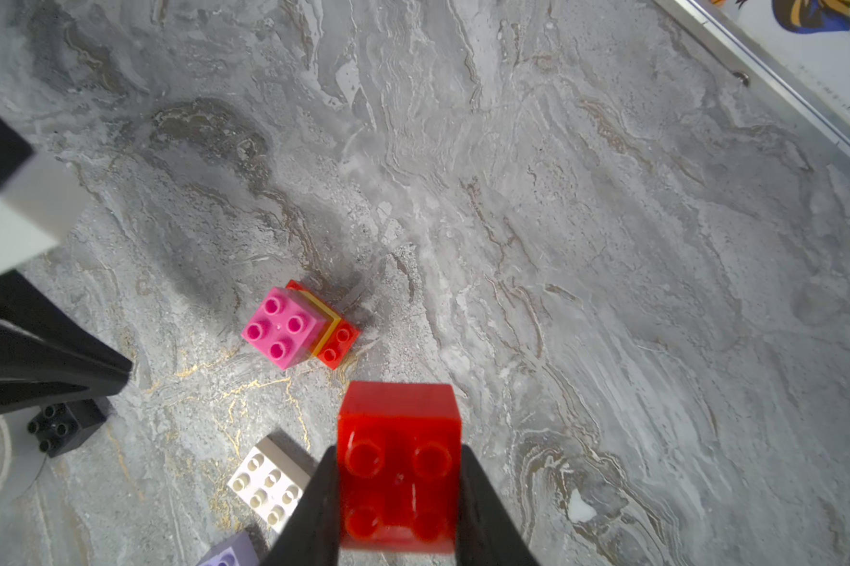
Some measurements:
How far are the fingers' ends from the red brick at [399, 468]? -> 1.5 cm from the fingertips.
